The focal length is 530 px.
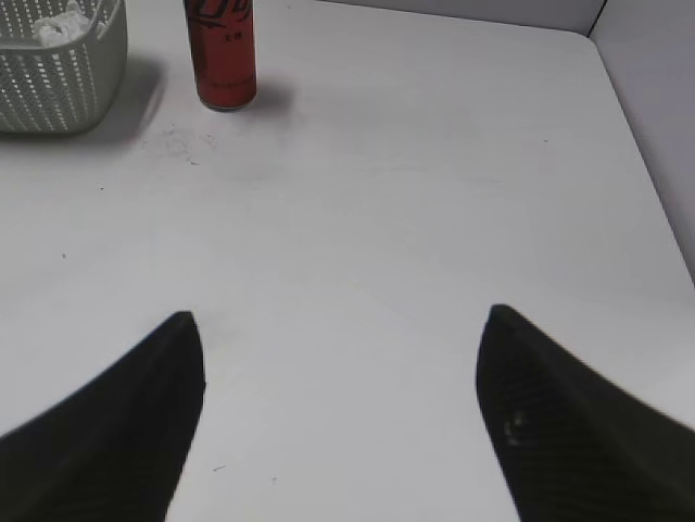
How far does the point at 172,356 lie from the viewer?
0.327 ft

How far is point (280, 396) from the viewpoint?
1.088 ft

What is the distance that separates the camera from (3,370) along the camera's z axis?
32.4 cm

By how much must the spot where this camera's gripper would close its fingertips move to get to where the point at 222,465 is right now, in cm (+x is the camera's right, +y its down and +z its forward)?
(-7.1, 10.2, 18.3)

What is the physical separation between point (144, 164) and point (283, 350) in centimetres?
20.6

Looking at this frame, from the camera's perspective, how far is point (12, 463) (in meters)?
0.066

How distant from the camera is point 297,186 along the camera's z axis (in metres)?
0.445

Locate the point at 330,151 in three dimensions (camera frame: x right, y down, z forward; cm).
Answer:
(-1.7, -8.0, 47.5)

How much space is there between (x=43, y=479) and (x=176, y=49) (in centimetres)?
55.0

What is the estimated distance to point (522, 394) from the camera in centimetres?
9.7

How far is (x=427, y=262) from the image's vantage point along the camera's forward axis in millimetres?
408

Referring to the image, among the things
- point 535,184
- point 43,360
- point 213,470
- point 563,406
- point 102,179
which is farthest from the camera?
point 535,184

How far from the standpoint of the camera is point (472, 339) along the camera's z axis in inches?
14.58

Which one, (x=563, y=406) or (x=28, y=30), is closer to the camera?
(x=563, y=406)

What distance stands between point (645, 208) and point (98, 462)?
1.633ft

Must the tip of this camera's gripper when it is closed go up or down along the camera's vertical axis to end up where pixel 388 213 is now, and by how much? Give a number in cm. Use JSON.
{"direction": "up", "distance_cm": 4.8}

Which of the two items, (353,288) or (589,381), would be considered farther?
(353,288)

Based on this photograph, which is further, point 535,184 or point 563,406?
point 535,184

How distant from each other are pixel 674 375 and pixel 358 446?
8.89 inches

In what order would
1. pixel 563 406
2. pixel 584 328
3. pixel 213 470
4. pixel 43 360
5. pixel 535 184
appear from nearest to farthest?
pixel 563 406
pixel 213 470
pixel 43 360
pixel 584 328
pixel 535 184

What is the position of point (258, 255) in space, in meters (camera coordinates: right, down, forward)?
(-0.068, 0.010, 0.397)

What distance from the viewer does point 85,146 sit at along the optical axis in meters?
0.448

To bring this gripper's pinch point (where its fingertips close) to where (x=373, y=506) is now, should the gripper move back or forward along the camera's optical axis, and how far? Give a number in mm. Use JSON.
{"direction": "forward", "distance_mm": 177}

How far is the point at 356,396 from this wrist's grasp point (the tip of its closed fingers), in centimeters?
22.7

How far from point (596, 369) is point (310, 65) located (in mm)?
388

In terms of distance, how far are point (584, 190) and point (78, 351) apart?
41.9 cm

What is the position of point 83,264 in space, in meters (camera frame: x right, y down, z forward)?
(-0.187, 0.017, 0.377)
